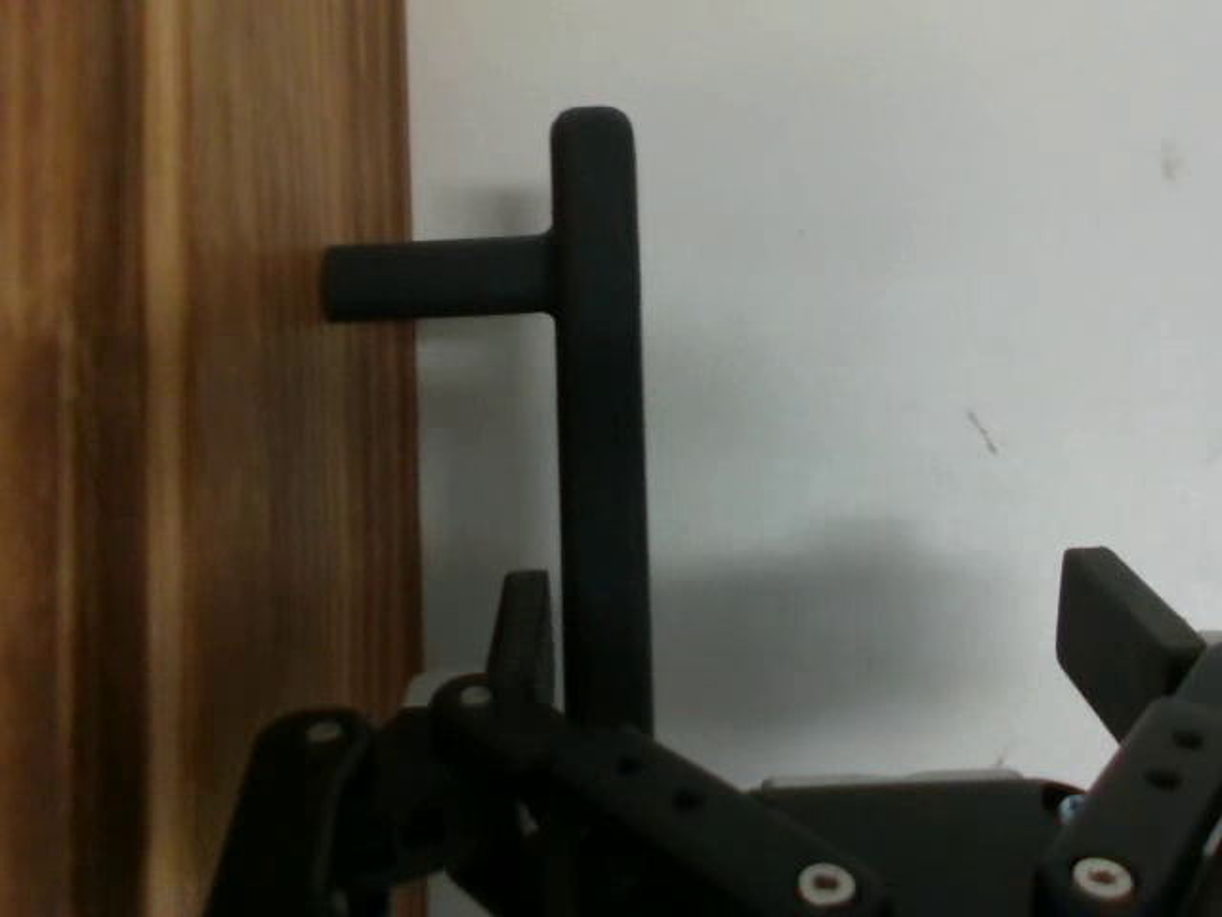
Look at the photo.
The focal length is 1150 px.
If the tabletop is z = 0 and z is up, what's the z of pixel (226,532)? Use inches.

4

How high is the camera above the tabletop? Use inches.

10

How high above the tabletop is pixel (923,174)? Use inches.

0

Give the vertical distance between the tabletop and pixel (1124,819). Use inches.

6

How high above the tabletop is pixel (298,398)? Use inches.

3

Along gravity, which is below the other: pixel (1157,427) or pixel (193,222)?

pixel (1157,427)

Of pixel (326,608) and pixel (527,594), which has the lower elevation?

pixel (326,608)

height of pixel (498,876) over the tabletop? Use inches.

5

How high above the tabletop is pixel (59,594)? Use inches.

5

